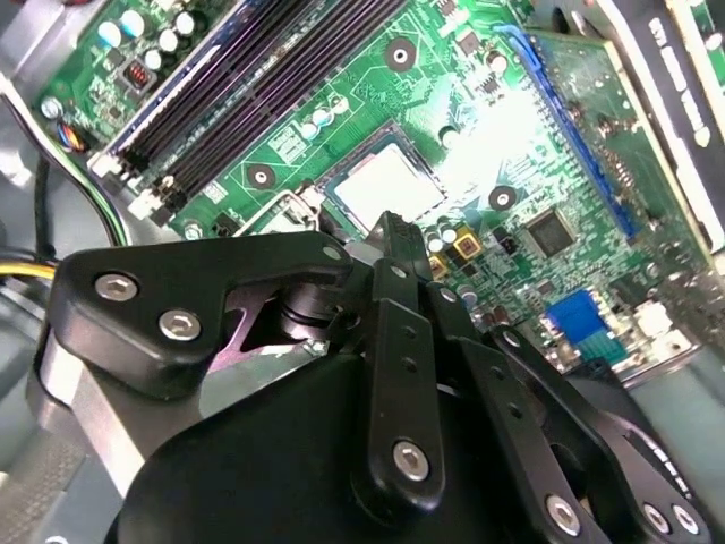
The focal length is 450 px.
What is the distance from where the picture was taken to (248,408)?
6.7 cm

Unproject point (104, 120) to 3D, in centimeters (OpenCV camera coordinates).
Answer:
(-10.4, -6.0, 18.0)

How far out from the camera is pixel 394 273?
0.397 ft

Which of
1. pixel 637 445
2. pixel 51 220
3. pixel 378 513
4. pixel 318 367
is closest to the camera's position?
pixel 378 513

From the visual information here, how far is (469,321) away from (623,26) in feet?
0.255

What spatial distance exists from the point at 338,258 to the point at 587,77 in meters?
0.087

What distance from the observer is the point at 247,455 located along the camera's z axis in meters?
0.060

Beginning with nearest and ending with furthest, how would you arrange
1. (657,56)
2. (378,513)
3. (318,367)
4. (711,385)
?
(378,513)
(318,367)
(657,56)
(711,385)

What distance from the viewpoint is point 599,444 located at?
0.313 ft

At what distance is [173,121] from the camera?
173 mm

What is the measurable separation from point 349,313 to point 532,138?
12.2 cm

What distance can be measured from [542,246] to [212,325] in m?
0.173

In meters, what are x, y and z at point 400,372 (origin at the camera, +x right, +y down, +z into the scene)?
(0.007, 0.018, 0.080)

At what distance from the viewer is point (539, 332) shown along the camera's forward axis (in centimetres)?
23.4

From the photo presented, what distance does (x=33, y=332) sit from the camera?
23.9 centimetres

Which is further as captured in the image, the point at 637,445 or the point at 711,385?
the point at 711,385

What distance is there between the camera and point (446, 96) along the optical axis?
17.6 centimetres

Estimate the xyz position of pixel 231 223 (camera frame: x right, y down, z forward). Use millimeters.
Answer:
(-59, -21, 204)

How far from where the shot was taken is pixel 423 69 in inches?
6.71

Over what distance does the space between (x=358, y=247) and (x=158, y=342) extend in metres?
0.089

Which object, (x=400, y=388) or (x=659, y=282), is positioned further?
(x=659, y=282)

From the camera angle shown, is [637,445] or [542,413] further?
[637,445]

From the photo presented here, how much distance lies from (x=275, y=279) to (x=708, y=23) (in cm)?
17.4
